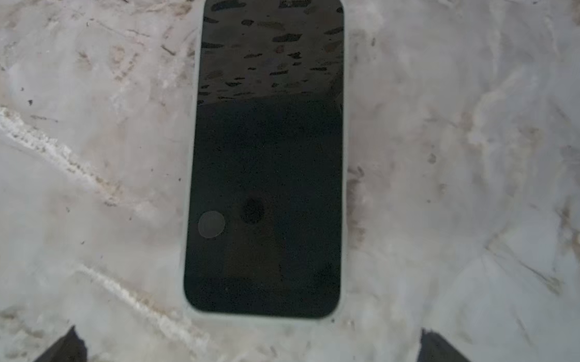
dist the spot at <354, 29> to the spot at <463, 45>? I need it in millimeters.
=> ~58 millimetres
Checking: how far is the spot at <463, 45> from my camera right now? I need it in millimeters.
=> ~190 millimetres
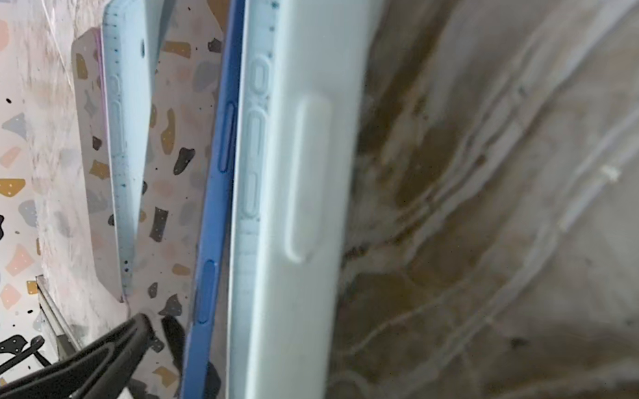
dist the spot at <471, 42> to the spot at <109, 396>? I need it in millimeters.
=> ~127 millimetres
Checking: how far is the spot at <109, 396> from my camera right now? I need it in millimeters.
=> ~127 millimetres
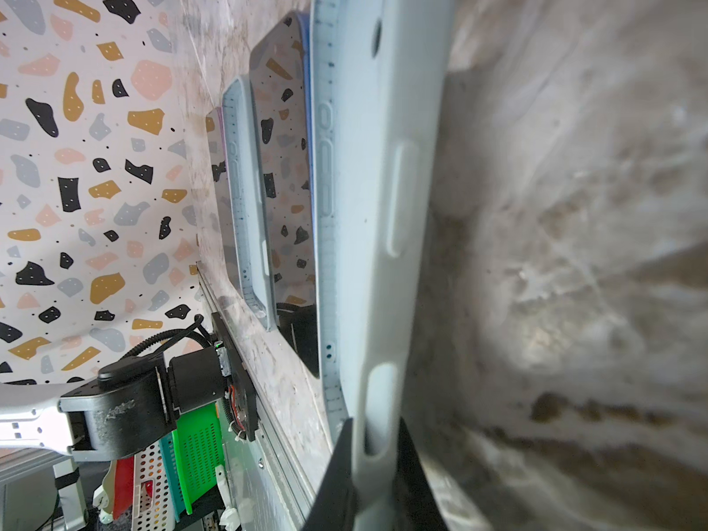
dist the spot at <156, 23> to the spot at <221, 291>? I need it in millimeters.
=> ~449 millimetres
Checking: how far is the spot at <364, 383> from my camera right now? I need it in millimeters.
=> ~63 millimetres
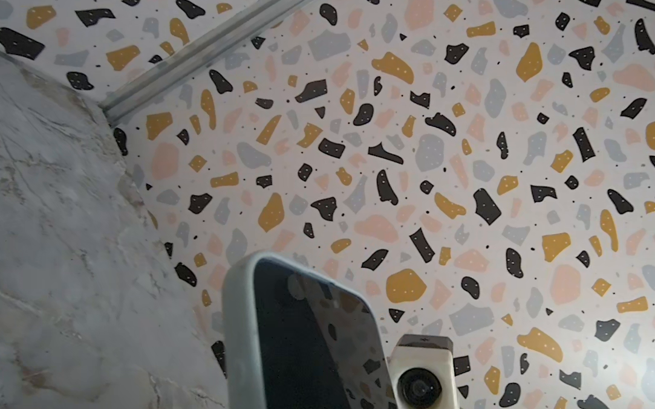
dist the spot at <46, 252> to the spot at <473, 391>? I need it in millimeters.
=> ~593 millimetres
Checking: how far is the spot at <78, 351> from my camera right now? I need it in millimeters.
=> ~420 millimetres
